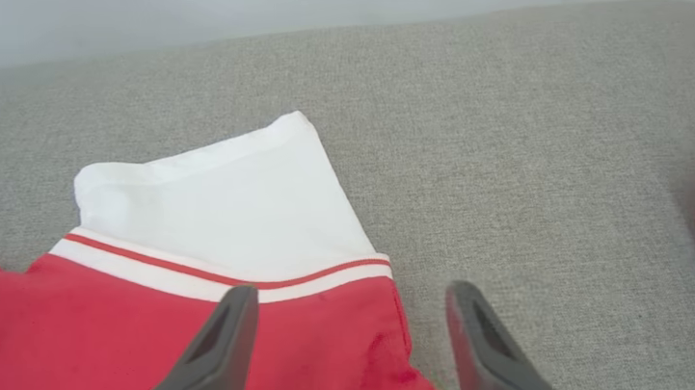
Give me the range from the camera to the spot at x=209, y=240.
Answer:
0.229 meters
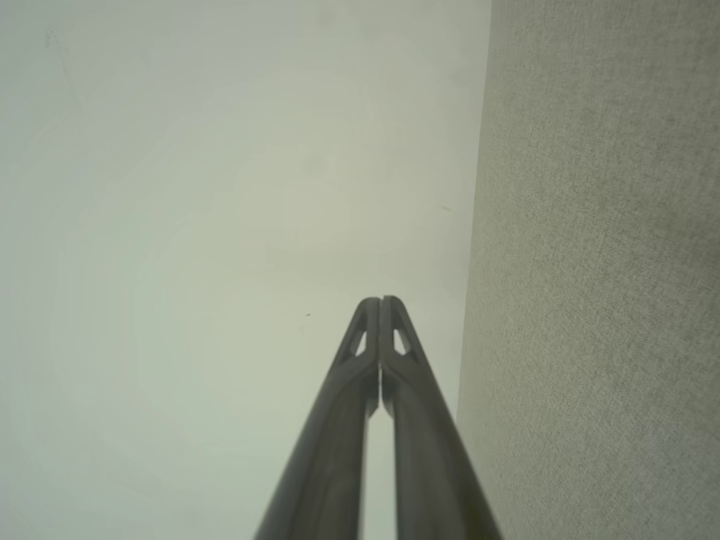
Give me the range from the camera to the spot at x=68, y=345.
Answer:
0.428 meters
